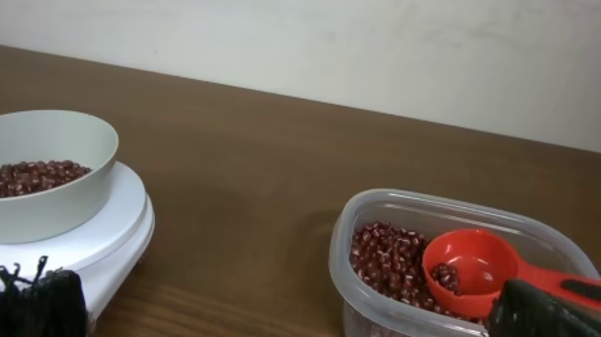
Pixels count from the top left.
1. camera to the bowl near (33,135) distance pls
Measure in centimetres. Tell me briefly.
The bowl near (33,135) is at a depth of 34.2 centimeters.
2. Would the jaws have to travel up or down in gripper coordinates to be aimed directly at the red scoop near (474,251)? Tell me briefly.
It's down.
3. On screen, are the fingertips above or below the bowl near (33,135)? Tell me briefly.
In the 2D image, the fingertips are below the bowl near (33,135).
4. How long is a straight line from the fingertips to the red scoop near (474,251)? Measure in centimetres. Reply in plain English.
Straight-line range from the fingertips to the red scoop near (474,251): 24.3 centimeters.
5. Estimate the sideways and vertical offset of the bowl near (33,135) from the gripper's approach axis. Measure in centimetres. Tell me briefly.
Move the gripper 21.2 centimeters left and 6.7 centimeters down.
